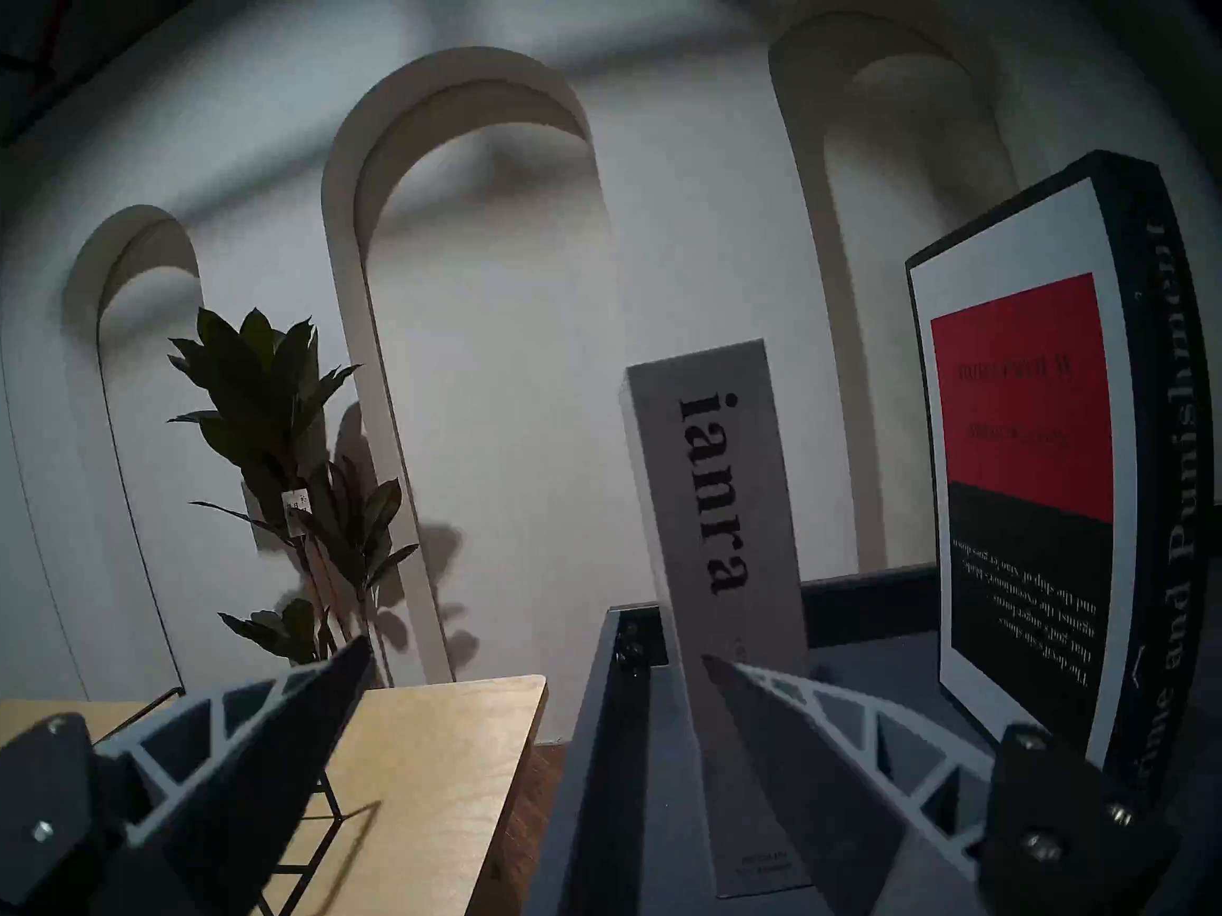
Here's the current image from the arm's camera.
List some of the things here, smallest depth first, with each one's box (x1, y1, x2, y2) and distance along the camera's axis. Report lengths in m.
white rectangular box: [625, 341, 809, 897], 0.168 m
green leafy plant: [169, 309, 417, 663], 1.219 m

